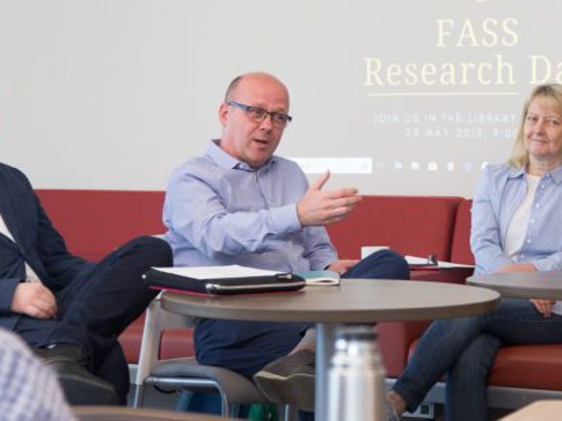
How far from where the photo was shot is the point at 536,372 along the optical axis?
3948 mm

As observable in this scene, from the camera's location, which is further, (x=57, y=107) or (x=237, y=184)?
(x=57, y=107)

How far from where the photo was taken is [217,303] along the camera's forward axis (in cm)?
272

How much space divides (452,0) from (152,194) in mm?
1361

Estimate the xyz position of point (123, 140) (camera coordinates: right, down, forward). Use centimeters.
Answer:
(-63, -29, 572)

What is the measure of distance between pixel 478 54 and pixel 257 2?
943 millimetres

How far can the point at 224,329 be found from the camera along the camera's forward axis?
3621 millimetres

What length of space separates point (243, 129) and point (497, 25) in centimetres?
137

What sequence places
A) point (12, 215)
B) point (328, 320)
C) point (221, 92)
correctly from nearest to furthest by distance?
point (328, 320) < point (12, 215) < point (221, 92)

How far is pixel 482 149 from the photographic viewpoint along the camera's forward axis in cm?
504

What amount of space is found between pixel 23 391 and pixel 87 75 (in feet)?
15.8

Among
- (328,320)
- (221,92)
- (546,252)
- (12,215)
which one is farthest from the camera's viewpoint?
(221,92)

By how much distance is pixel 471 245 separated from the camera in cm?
458

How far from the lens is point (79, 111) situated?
229 inches

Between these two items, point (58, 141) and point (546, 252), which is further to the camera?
point (58, 141)

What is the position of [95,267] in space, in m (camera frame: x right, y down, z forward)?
(-0.45, 0.14, 3.48)

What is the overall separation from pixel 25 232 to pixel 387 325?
1283 millimetres

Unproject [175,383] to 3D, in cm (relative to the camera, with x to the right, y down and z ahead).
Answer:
(-26, 44, 353)

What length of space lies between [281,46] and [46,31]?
1066 mm

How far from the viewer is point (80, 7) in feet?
19.0

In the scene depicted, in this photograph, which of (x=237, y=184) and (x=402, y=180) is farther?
(x=402, y=180)

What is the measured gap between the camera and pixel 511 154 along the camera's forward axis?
485cm

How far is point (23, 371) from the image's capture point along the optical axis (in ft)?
3.48
